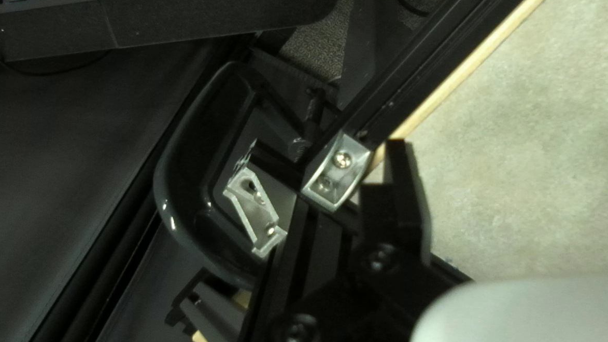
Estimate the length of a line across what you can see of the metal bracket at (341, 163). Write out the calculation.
Physical size ~ 3.5 cm
Endpoints: (314, 202), (358, 141)
Size in the image = sqrt((358 - 314)**2 + (202 - 141)**2) = 75 px
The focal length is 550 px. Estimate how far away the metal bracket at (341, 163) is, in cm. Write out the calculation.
Distance = focal length * physical size / size in the image = 550 * 3.5 / 75 = 25.7 cm
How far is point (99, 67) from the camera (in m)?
0.854
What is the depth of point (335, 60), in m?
1.194
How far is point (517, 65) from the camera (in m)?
0.234
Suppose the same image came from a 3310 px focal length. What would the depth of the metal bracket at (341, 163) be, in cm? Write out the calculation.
Distance = focal length * physical size / size in the image = 3310 * 3.5 / 75 = 154.5 cm
